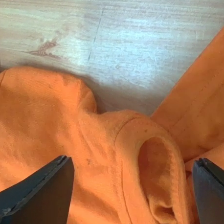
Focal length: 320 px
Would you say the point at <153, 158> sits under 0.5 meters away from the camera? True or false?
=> true
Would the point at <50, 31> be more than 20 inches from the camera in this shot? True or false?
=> false
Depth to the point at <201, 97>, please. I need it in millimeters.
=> ~171 millimeters
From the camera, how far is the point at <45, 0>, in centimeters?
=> ~19.8 centimeters
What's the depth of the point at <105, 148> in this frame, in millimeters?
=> ~194 millimeters
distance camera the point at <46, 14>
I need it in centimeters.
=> ~20.1 centimeters
